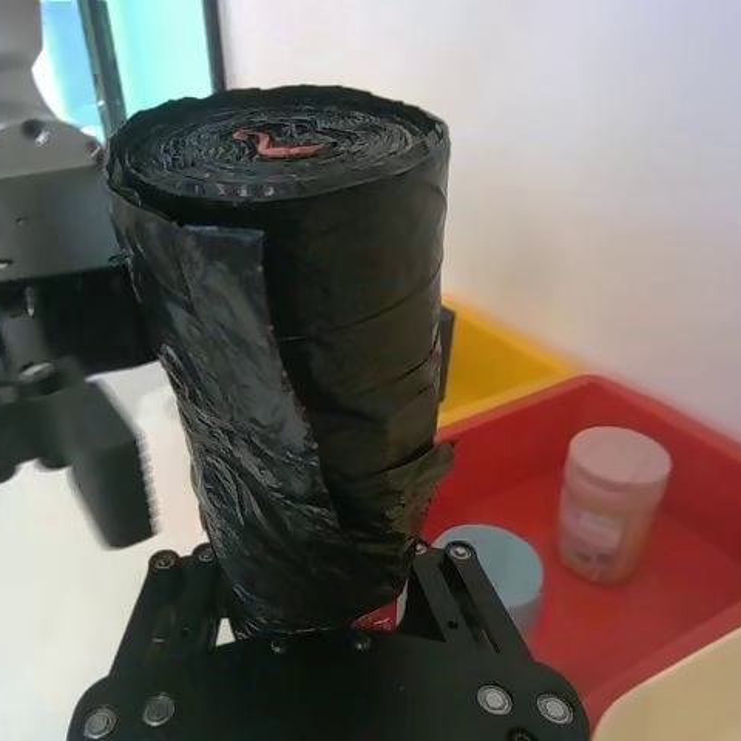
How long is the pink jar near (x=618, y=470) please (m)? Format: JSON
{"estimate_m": 0.088}
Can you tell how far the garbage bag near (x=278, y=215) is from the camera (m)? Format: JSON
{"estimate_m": 0.070}
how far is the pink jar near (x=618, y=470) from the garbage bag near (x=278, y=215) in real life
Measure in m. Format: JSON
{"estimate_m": 0.312}
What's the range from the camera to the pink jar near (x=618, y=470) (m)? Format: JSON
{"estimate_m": 0.318}
